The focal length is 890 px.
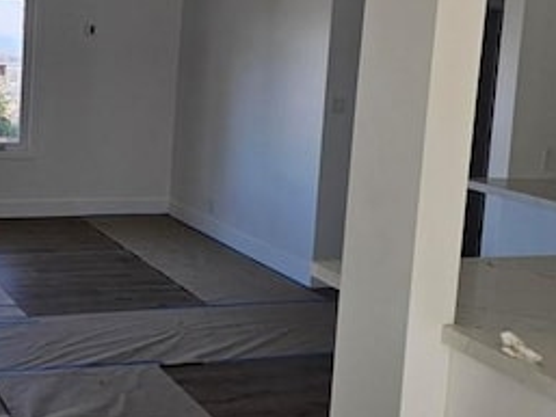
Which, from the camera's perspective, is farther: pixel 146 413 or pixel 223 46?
pixel 223 46

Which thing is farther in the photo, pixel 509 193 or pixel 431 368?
pixel 509 193

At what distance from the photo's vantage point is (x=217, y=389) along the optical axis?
4177 millimetres

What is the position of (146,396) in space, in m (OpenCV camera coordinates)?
(-0.59, 0.82, 3.98)

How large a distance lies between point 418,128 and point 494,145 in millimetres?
2728

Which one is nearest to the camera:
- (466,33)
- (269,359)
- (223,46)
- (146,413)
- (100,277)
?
(466,33)

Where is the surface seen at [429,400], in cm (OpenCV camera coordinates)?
(34, 44, 223)

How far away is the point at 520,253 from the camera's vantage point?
4368mm

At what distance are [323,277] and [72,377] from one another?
184 centimetres

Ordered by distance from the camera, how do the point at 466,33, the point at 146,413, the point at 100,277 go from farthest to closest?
the point at 100,277 → the point at 146,413 → the point at 466,33

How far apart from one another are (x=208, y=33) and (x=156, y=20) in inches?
24.2

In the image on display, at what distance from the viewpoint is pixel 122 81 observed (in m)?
7.64

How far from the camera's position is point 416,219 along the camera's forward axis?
2.14 metres

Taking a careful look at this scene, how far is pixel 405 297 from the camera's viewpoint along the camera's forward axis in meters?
2.17

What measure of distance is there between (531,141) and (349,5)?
5.71 ft

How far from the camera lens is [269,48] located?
21.6ft

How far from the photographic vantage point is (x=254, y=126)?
6.81 metres

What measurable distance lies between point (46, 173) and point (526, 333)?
5818mm

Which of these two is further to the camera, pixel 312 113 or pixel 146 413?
pixel 312 113

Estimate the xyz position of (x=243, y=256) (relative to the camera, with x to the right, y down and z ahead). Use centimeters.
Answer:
(-27, 35, 681)

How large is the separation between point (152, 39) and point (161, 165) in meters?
1.13

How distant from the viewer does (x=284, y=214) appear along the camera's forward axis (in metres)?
6.45

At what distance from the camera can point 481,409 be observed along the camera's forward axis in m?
2.17
